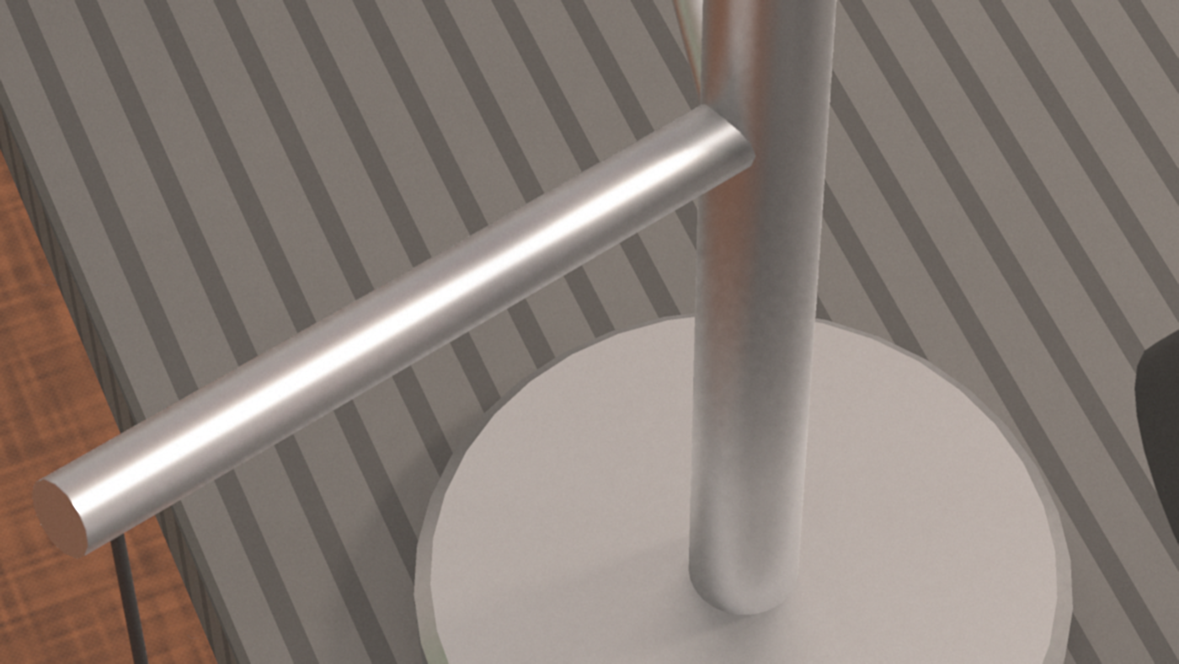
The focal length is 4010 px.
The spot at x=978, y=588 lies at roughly 0.704 metres from the camera.
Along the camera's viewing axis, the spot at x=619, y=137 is 0.781 metres out.
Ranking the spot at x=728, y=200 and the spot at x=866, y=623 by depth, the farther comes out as the spot at x=866, y=623.
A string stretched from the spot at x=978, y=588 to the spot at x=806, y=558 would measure 0.031 metres.
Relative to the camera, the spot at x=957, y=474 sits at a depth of 0.718 metres.
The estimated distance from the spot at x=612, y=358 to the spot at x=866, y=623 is 0.072 metres.
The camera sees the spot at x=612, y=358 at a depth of 0.734 metres.
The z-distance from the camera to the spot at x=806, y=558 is 0.708 metres.
